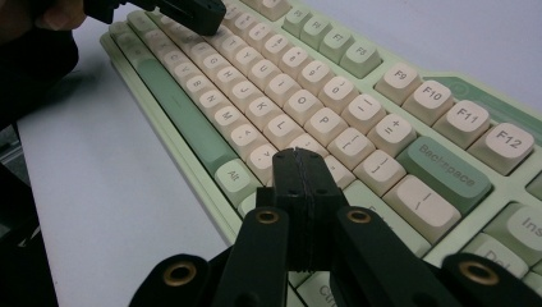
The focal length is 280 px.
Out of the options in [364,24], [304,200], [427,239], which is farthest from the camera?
[364,24]

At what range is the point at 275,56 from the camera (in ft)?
0.592

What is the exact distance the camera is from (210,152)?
0.154 metres

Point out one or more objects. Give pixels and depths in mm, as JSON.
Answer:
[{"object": "keyboard", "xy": [307, 96], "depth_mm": 159}]

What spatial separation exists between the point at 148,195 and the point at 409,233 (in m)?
0.150

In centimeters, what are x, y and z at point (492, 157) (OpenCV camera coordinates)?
(9.8, 0.2, 12.1)

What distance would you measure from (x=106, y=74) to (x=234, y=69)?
14.5 centimetres

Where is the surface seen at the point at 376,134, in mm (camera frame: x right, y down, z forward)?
(53, -10, 137)

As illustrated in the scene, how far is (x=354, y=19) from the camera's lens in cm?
23.6

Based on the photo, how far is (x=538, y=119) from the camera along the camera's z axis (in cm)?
13.0

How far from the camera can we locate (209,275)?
0.057 m

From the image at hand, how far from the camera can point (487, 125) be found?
0.128 meters

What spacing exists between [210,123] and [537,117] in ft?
0.553

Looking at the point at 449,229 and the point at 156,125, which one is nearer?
the point at 449,229

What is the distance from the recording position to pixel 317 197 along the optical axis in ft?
0.256

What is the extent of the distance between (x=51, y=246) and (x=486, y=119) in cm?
24.9

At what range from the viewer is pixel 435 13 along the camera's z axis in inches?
8.78
